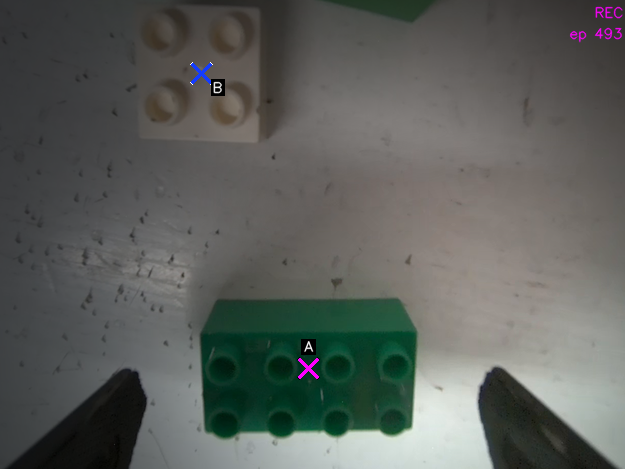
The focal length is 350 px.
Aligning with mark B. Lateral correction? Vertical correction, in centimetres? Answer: 2.9cm left, then 7.3cm up
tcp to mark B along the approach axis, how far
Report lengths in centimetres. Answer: 2.9cm
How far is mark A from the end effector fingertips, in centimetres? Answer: 0.6cm
